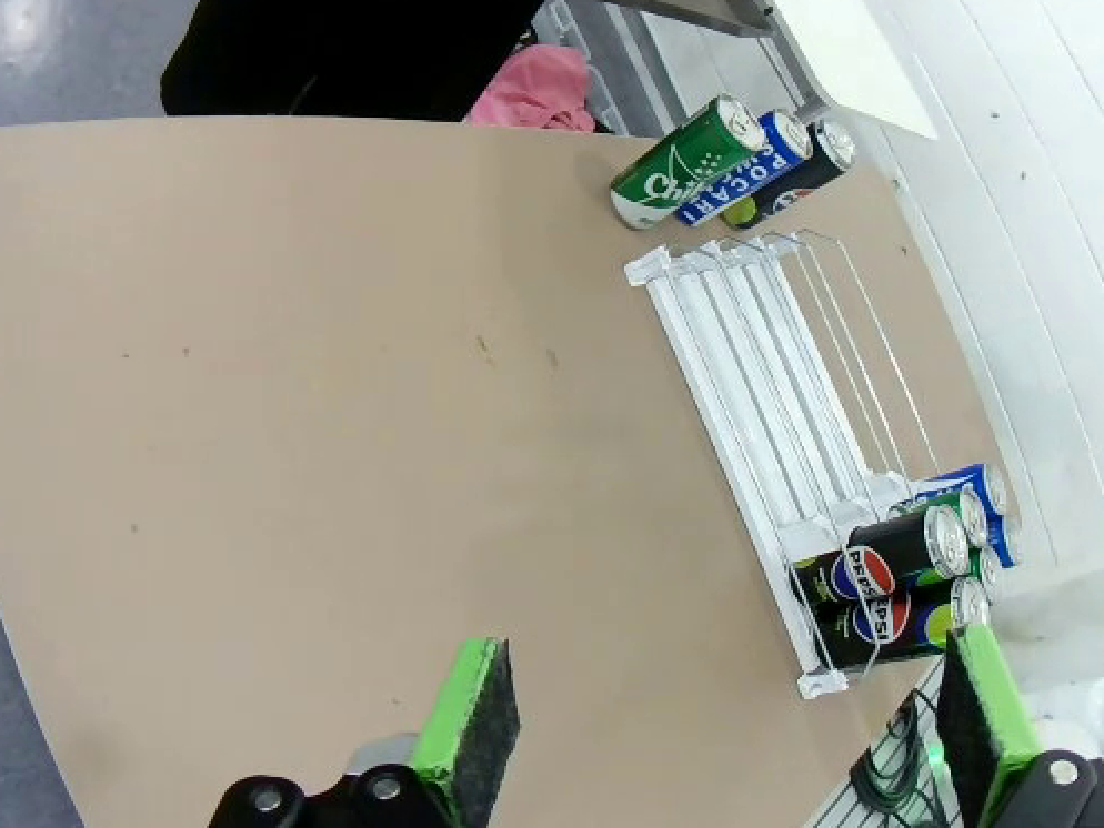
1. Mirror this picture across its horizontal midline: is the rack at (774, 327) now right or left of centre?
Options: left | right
right
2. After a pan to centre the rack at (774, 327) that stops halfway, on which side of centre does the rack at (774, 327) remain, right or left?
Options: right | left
right
